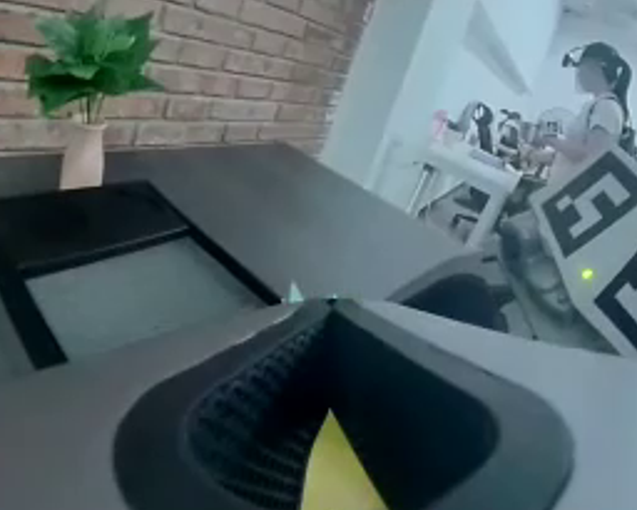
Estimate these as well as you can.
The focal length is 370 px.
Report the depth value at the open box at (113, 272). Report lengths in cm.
About 34.8 centimetres.
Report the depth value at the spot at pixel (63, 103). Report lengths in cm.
About 30.9 centimetres.
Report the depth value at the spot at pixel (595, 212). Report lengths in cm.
About 16.2 centimetres.
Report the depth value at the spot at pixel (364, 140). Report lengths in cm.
About 118.2 centimetres.
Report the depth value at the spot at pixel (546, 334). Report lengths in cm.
About 18.0 centimetres.
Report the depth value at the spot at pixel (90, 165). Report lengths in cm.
About 45.3 centimetres.
